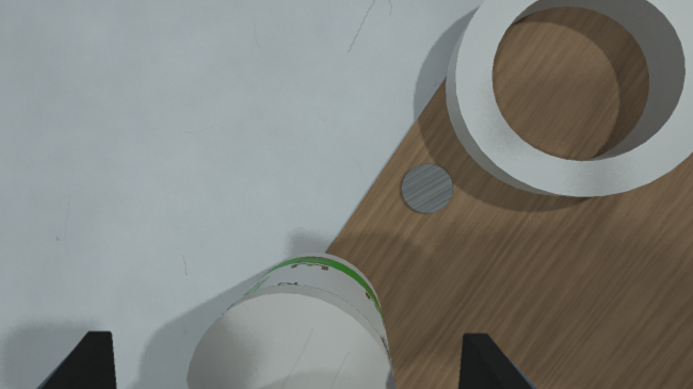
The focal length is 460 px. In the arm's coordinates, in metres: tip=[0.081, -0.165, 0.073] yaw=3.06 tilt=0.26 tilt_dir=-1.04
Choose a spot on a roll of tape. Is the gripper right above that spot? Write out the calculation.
Roll of tape: pixel (662, 38)
Where the gripper would land: (301, 336)
Offset right in the image ≈ 0.151 m
Offset up in the image ≈ 0.116 m
Image right, in the arm's axes = (cos(yaw), sin(yaw)) = (cos(3.06), sin(3.06)) = (-0.997, 0.082)
Image up, in the arm's axes = (-sin(yaw), cos(yaw)) = (-0.082, -0.997)
Move = offset right × image right + offset up × image up = 0.151 × (-0.997, 0.082) + 0.116 × (-0.082, -0.997) = (-0.160, -0.103) m
Target = tip + move = (0.081, -0.165) + (-0.160, -0.103) = (-0.079, -0.268) m
Distance to move = √((-0.160)² + (-0.103)²) = 0.190 m
Lined up (within 0.02 m)? 0.190 ≥ 0.02, so no
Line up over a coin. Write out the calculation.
Coin: pixel (426, 188)
Where the gripper would land: (301, 336)
Offset right in the image ≈ 0.054 m
Offset up in the image ≈ 0.052 m
Image right, in the arm's axes = (cos(yaw), sin(yaw)) = (cos(3.06), sin(3.06)) = (-0.997, 0.082)
Image up, in the arm's axes = (-sin(yaw), cos(yaw)) = (-0.082, -0.997)
Move = offset right × image right + offset up × image up = 0.054 × (-0.997, 0.082) + 0.052 × (-0.082, -0.997) = (-0.058, -0.047) m
Target = tip + move = (0.081, -0.165) + (-0.058, -0.047) = (0.023, -0.212) m
Distance to move = √((-0.058)² + (-0.047)²) = 0.075 m
Lined up before moving (within 0.02 m)? 0.075 ≥ 0.02, so no
